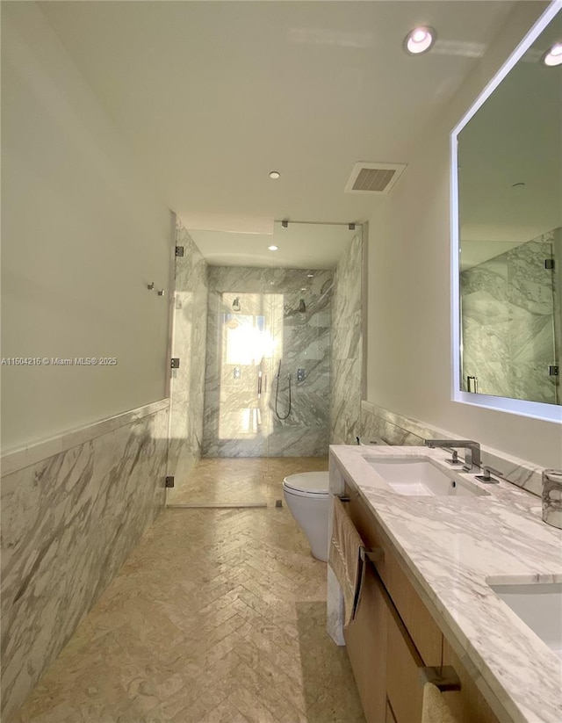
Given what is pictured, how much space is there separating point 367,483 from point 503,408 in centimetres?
64

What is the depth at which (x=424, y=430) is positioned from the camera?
1.67 m

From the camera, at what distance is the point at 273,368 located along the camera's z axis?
12.8 ft

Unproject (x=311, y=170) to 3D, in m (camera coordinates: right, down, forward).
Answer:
(0.20, -1.25, 2.12)

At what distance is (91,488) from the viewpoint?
1.57 m

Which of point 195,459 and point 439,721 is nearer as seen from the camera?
point 439,721

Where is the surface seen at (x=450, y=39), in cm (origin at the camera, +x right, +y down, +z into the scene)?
(67, -127, 128)

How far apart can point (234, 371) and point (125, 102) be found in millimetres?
2792

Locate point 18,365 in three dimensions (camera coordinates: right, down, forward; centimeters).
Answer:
(-92, 2, 113)

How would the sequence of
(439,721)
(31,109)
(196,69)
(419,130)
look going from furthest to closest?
(419,130) > (196,69) > (31,109) > (439,721)

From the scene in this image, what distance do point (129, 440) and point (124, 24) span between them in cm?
197

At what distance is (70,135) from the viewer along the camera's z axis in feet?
4.57

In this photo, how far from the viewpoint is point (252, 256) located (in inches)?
149

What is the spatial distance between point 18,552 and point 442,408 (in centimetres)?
182

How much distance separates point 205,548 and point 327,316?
2775 mm

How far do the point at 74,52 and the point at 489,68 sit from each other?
172 centimetres

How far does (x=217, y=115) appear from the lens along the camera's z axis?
5.50 ft

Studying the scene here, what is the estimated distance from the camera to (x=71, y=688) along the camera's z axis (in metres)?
1.22

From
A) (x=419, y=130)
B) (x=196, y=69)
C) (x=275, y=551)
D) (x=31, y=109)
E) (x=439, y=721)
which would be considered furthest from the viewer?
(x=275, y=551)

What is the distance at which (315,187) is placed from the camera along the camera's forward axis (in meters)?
2.33

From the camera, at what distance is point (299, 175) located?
7.13 ft

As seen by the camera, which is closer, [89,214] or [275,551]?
[89,214]

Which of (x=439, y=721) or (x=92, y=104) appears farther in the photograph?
(x=92, y=104)
